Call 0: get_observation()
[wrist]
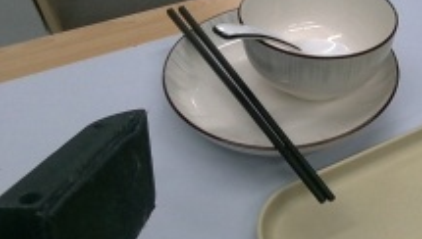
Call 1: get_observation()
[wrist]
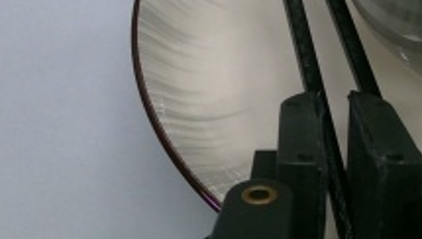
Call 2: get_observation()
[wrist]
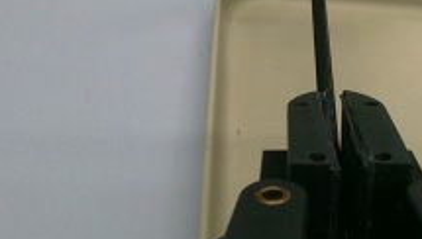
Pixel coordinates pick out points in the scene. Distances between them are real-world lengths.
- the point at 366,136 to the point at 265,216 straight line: 29 mm.
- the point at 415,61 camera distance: 218 mm.
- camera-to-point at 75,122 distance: 189 mm.
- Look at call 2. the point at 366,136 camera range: 79 mm.
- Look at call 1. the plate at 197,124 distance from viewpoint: 129 mm.
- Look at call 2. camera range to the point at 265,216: 64 mm.
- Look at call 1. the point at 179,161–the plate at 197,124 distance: 20 mm.
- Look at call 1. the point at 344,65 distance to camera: 144 mm.
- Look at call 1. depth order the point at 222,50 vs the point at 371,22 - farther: The point at 222,50.
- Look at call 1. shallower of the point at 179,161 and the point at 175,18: The point at 179,161.
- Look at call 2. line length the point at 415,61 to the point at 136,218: 164 mm.
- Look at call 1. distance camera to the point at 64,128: 162 mm.
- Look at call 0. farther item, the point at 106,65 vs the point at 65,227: The point at 106,65.
